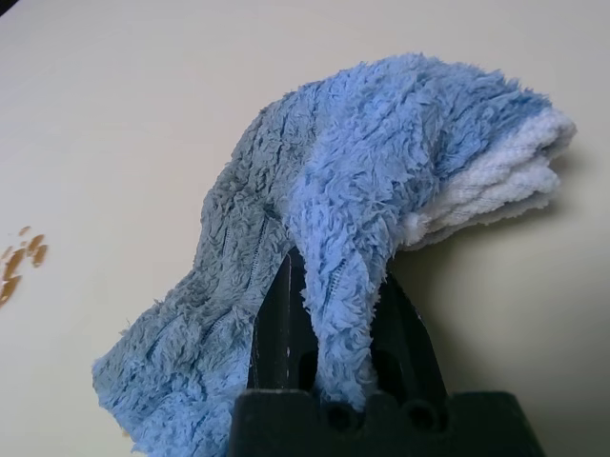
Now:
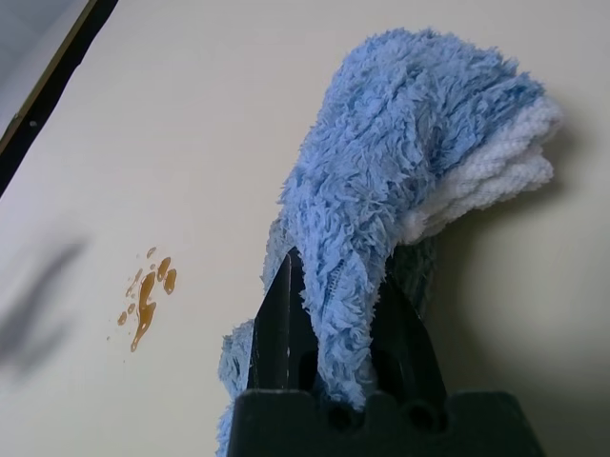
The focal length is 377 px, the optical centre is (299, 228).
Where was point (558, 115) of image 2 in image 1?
moved
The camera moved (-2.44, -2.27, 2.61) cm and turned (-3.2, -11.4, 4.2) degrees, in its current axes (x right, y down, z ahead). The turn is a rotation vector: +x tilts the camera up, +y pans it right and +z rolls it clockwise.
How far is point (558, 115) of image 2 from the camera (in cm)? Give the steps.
Match in image 1: it moved, so can't triangulate
Depth by eye ~ 9.1 cm
